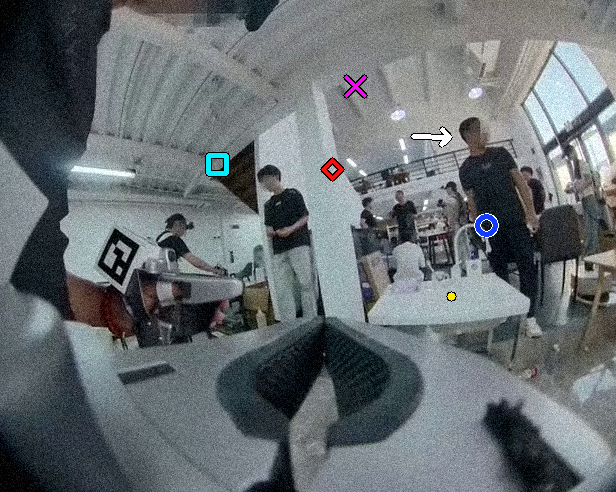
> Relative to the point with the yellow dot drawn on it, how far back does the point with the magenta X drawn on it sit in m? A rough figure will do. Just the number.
3.3
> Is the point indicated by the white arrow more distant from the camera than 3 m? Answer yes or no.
Yes
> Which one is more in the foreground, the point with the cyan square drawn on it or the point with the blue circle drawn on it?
point with the blue circle drawn on it
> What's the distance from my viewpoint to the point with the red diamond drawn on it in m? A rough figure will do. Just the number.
1.2
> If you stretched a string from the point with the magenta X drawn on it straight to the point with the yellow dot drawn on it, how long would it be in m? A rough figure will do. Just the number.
6.3
